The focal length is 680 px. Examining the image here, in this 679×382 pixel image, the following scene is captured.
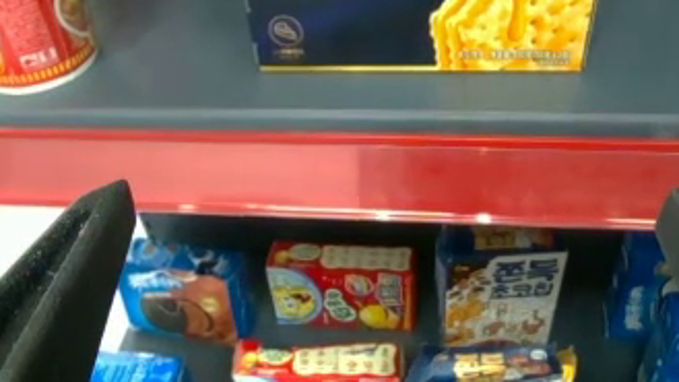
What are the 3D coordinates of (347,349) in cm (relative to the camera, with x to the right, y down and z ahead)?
(0.7, 14.1, 59.2)

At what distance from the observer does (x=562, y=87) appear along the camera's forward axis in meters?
0.323

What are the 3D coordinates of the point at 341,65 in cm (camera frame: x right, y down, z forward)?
(0.1, -6.2, 34.8)

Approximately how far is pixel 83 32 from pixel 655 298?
1.754ft

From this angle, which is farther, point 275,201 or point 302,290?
point 302,290

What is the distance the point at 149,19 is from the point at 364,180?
0.586ft

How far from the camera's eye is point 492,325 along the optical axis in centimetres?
62.8

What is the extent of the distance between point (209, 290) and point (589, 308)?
1.260ft

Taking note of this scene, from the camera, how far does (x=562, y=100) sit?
12.45 inches

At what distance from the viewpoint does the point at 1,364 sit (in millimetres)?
84

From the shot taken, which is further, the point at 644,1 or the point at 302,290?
the point at 302,290

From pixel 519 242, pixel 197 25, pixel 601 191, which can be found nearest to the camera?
pixel 601 191

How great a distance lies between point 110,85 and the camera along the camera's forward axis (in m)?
0.363

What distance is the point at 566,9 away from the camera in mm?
310

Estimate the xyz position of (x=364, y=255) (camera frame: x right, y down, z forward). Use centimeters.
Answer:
(2.4, 6.3, 66.2)

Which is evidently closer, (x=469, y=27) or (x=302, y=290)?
(x=469, y=27)

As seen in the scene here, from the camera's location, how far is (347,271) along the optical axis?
2.159 feet

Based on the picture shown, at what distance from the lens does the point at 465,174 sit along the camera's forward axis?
0.313 m

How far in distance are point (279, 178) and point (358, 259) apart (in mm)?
339

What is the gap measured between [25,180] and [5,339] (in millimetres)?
307

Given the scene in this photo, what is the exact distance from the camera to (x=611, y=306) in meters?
0.667

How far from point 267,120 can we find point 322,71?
4.5 cm

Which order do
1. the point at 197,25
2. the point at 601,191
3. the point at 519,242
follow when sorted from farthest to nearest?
the point at 519,242, the point at 197,25, the point at 601,191
